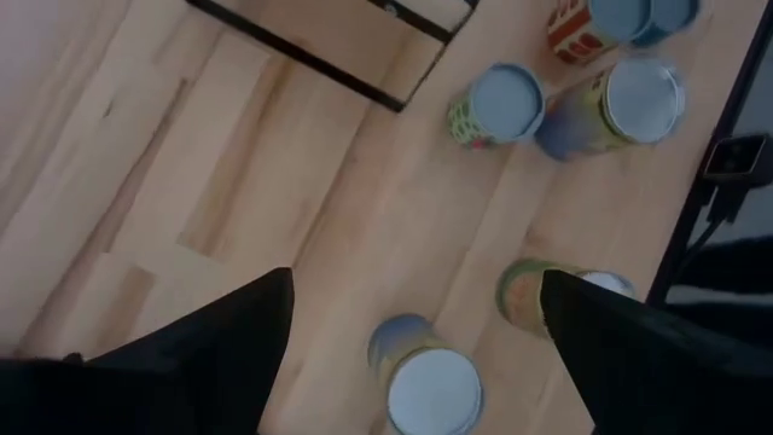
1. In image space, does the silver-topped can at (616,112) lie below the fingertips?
no
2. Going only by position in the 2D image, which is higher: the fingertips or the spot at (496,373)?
the fingertips
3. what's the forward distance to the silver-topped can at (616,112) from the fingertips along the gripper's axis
about 0.195 m
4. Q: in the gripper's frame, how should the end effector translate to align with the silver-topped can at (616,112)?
right: 0.154 m, up: 0.033 m
